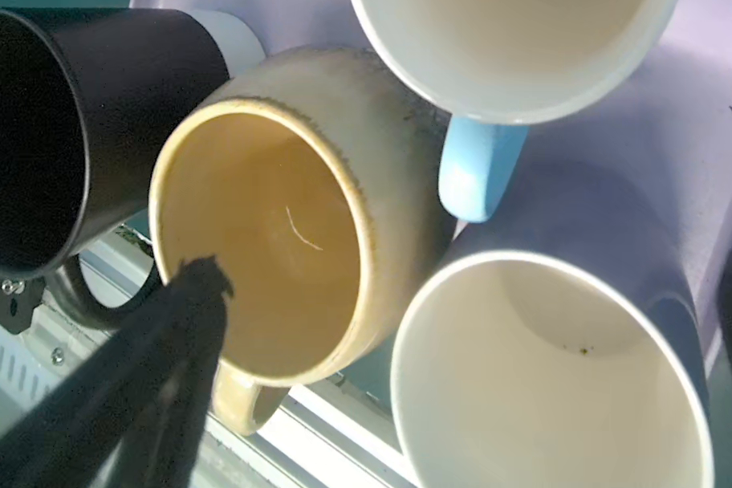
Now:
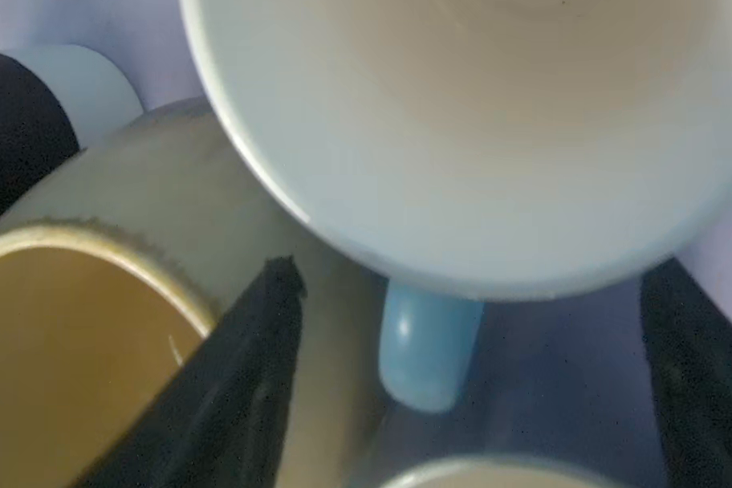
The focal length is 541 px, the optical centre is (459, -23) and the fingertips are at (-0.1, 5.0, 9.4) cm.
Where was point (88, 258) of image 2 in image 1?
[265, 121]
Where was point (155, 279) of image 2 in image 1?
[304, 135]
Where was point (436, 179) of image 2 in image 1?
[481, 72]
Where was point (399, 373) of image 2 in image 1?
[451, 193]
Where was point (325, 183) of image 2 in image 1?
[423, 66]
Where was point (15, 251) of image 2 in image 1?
[221, 114]
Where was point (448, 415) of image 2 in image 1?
[482, 234]
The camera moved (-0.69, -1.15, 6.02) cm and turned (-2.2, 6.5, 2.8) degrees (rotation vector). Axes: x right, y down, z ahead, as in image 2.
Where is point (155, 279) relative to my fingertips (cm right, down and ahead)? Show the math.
Match in image 1: (304, 135)
Lens distortion: small
With the camera's turn undone = (304, 135) rotated by (2.2, -6.5, -2.8) degrees = (245, 127)
Shift in y = 127 - 279 = -152 px
Pixels from centre = 127 - (-23) = 150 px
Depth = (focal length * move down - pixels from centre * move ahead) / shift = (541 * (-1.15) - 150 * 6.02) / (-152) = (-622.15 - 903) / (-152) = -1525.15 / (-152) = 10.0 cm
Right of the camera: about -5.6 cm
Down from the camera: about 5.3 cm
Offset = (right, down, depth) - fingertips = (-5.6, 5.3, 10.0) - (-0.1, 5.0, 9.4) = (-5.5, 0.3, 0.6) cm
Would closing now pinch that exact spot? no
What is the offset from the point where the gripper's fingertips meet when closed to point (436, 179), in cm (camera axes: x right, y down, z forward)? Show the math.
Match in image 1: (481, 72)
Lens distortion: small
With the camera's turn undone = (481, 72) rotated by (2.2, -6.5, -2.8) degrees = (424, 51)
Shift in y = 51 - 179 = -128 px
Pixels from centre = 51 - (-23) = 74 px
Depth = (focal length * move down - pixels from centre * move ahead) / shift = (541 * (-1.15) - 74 * 6.02) / (-128) = (-622.15 - 445.48) / (-128) = -1067.63 / (-128) = 8.3 cm
Right of the camera: about -0.4 cm
Down from the camera: about 2.9 cm
Offset = (right, down, depth) - fingertips = (-0.4, 2.9, 8.3) - (-0.1, 5.0, 9.4) = (-0.3, -2.1, -1.1) cm
Would closing now pinch that exact spot? no
